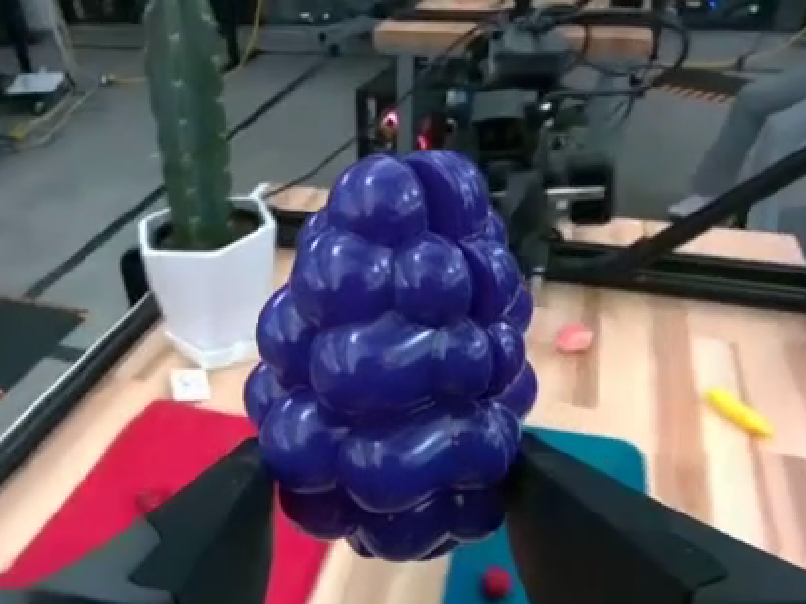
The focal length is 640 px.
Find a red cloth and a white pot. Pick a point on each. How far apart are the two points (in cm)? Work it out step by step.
Red cloth: pixel (177, 437), depth ≈ 60.1 cm
White pot: pixel (213, 286), depth ≈ 62.0 cm
Gap in the image plane ≈ 14.8 cm
Depth gap = 62.0 - 60.1 = 1.9 cm
Distance = √(gap in the image plane² + depth gap²) = √(14.8² + 1.9²) = 14.9 cm
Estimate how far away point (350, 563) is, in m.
0.495
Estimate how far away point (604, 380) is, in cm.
64.2
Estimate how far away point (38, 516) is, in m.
0.542
